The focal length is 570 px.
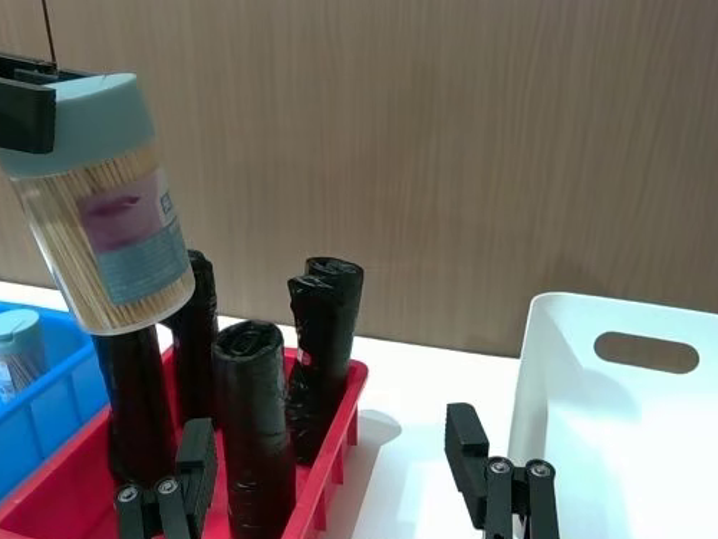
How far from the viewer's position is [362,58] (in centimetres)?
54.1

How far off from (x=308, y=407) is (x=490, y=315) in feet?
0.831

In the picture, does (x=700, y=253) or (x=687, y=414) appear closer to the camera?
(x=687, y=414)

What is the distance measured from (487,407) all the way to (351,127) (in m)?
0.302

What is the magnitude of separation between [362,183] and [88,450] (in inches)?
14.00

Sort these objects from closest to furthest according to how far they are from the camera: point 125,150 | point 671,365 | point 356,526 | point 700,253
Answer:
point 125,150 → point 356,526 → point 700,253 → point 671,365

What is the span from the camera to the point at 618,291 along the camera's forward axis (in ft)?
1.856

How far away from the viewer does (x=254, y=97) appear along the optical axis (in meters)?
0.584

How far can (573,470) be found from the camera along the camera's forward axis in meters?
0.466

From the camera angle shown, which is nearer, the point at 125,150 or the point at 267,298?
the point at 125,150

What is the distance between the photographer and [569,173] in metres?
0.534

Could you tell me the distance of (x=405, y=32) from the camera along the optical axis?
0.522 meters

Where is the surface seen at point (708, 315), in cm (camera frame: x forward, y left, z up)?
(46.8, -27.7, -3.6)

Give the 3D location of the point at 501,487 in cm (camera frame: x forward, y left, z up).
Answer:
(13.3, -3.3, -5.0)

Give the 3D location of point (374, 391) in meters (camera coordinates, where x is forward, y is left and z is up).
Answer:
(0.565, -0.014, -0.120)

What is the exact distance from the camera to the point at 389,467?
0.467 metres

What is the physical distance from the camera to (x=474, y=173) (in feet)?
1.827

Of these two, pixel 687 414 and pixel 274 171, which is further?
pixel 274 171

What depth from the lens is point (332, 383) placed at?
0.438 m

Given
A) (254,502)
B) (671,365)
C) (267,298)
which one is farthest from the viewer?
(267,298)

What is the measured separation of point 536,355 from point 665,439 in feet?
0.402

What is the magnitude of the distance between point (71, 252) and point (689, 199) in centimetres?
51.6

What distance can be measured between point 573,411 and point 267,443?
313mm
